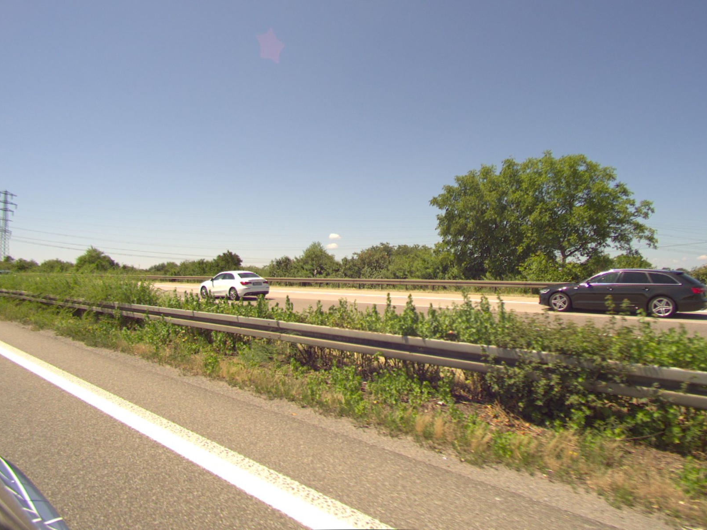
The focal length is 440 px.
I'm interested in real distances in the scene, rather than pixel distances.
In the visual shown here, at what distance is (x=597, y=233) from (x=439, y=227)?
30.2 ft

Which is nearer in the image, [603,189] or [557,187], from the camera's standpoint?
[603,189]

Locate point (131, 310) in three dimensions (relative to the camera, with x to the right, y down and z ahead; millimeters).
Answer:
(-5169, 1029, 10438)

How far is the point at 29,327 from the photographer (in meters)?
12.2

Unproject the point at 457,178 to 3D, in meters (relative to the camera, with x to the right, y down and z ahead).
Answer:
(6.69, -5.38, 28.11)

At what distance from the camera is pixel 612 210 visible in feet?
74.4

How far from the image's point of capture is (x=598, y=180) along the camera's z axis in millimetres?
24054

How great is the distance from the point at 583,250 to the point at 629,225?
302 cm

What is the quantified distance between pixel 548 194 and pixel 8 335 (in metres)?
26.2

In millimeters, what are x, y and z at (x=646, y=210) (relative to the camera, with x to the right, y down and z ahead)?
(15605, -2831, 22951)

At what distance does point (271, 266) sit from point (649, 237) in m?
34.1

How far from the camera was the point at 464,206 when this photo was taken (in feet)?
89.9

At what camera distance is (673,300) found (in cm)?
1256

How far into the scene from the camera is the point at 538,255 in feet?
79.3

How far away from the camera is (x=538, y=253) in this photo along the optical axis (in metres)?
23.9

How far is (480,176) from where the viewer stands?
1112 inches

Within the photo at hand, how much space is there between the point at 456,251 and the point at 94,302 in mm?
22147

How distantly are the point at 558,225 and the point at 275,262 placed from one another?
24.5m

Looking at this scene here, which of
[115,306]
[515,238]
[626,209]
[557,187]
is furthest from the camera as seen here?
[515,238]

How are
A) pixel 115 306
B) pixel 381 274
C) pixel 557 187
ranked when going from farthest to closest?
pixel 381 274, pixel 557 187, pixel 115 306

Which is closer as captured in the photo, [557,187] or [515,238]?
[557,187]

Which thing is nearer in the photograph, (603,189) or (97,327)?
(97,327)

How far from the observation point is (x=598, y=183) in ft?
75.5
